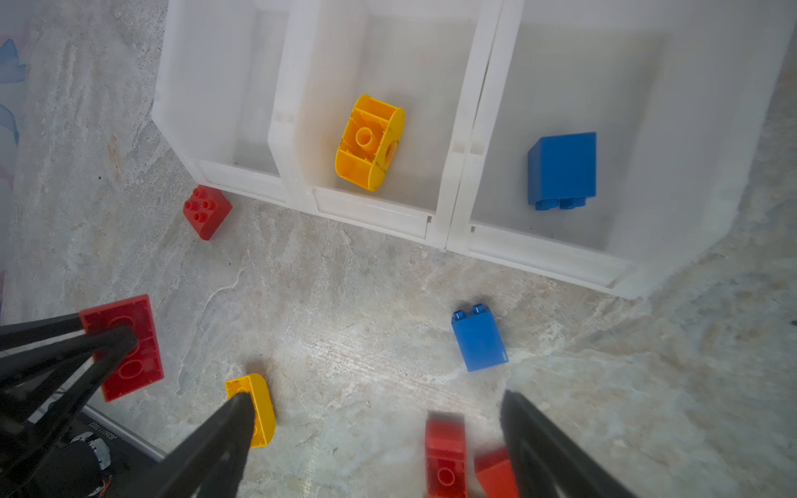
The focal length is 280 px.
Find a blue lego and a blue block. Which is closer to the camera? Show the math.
Blue lego: at (563, 161), depth ≈ 18.0 cm
Blue block: at (477, 334), depth ≈ 21.6 cm
Depths: 18.0 < 21.6
Closer: blue lego
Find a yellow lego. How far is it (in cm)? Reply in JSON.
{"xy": [375, 128], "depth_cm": 21.5}
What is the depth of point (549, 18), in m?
0.208
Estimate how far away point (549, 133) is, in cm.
21.0
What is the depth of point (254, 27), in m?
0.281
